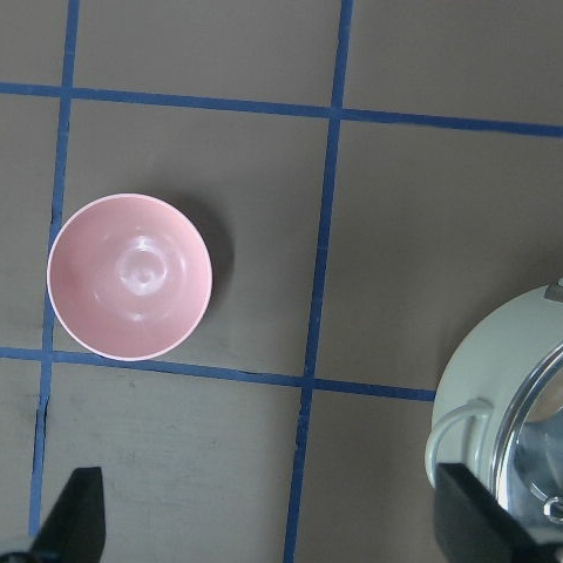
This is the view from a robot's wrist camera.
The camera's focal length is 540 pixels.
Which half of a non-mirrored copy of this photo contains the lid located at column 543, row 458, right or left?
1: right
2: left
1: right
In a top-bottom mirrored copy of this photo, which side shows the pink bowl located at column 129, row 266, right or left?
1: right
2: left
2: left
